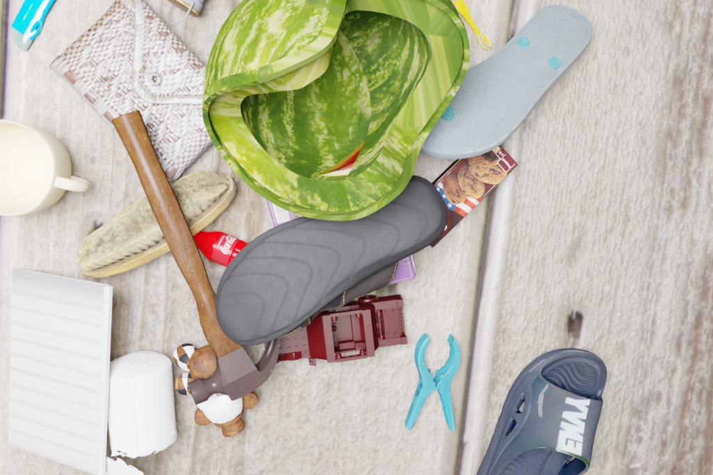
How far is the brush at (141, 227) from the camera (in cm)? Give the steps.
Edge pixels: (78, 267), (235, 182)
Actual size across the line of sight ~ 19.8 cm
Size in the image = sqrt((235 - 78)**2 + (267 - 182)**2) = 179 px
Focal length ~ 630 px
Distance = focal length * actual size / size in the image = 630 * 19.8 / 179 = 69.7 cm
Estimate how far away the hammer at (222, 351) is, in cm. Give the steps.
Edge pixels: (137, 111), (217, 392)
Actual size across the line of sight ~ 31.0 cm
Size in the image = sqrt((217 - 137)**2 + (392 - 111)**2) = 292 px
Distance = focal length * actual size / size in the image = 630 * 31.0 / 292 = 66.9 cm
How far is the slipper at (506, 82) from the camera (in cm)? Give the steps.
Edge pixels: (571, 8), (441, 157)
Actual size across the line of sight ~ 22.8 cm
Size in the image = sqrt((571 - 441)**2 + (157 - 8)**2) = 198 px
Distance = focal length * actual size / size in the image = 630 * 22.8 / 198 = 72.5 cm
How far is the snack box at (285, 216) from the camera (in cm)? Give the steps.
Edge pixels: (271, 219), (416, 275)
Actual size across the line of sight ~ 17.9 cm
Size in the image = sqrt((416 - 271)**2 + (275 - 219)**2) = 155 px
Distance = focal length * actual size / size in the image = 630 * 17.9 / 155 = 72.8 cm
